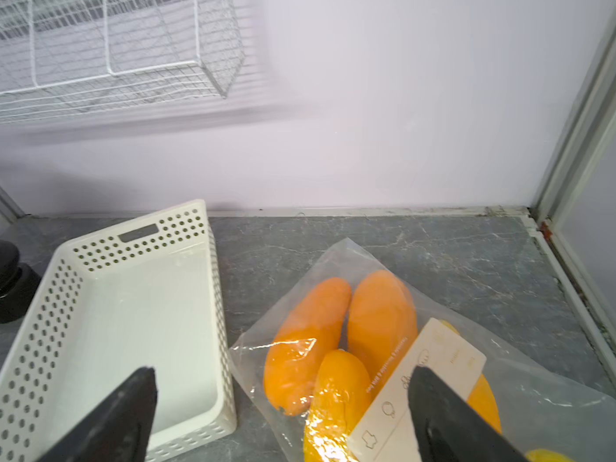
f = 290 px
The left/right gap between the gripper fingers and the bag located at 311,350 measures 0.032 metres to the right.
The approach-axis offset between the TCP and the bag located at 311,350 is 0.152 metres.
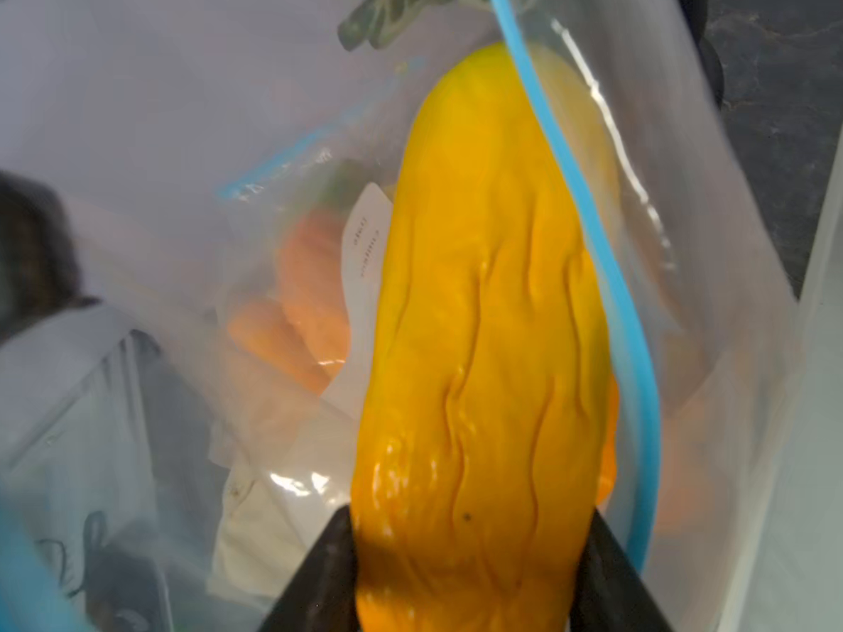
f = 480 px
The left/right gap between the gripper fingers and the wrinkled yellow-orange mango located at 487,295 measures 0.005 metres to the right.
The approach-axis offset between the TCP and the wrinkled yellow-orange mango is 0.013 metres.
